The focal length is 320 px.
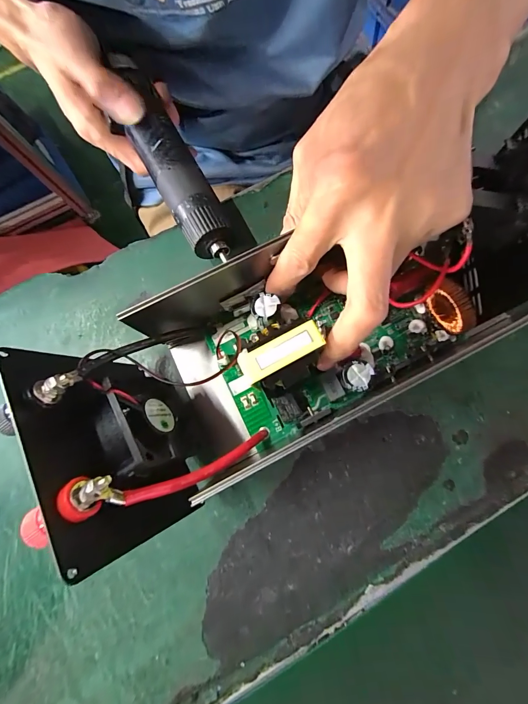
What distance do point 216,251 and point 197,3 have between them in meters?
0.173

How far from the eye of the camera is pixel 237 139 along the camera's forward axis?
327 millimetres

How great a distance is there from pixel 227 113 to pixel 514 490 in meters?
0.389

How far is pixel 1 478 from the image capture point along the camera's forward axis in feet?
0.750

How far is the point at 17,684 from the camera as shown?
0.201m

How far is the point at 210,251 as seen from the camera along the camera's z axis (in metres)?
0.220

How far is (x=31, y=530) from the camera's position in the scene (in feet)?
0.432

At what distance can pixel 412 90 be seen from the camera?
0.411 ft

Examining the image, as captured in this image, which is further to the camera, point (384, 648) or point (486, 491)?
point (384, 648)

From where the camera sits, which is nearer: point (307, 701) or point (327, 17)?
point (327, 17)

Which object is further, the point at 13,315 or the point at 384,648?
the point at 384,648

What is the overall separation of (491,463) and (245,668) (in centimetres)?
18.4

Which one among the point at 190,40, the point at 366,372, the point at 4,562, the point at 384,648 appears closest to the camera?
the point at 366,372

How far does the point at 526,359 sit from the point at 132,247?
0.957ft

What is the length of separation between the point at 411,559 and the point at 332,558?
4.7 cm

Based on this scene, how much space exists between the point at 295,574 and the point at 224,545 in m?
0.045

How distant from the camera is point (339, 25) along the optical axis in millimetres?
234

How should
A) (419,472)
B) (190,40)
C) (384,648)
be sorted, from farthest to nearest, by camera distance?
(384,648)
(190,40)
(419,472)

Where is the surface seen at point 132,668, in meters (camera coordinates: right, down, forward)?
(-0.070, 0.174, 0.195)

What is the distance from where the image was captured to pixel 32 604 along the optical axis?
21.0 cm

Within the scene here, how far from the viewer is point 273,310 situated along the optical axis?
0.596 ft

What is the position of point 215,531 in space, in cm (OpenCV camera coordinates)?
(-2.7, 10.7, 20.4)

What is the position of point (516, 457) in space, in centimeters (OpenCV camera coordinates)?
(15.7, 6.4, 18.6)
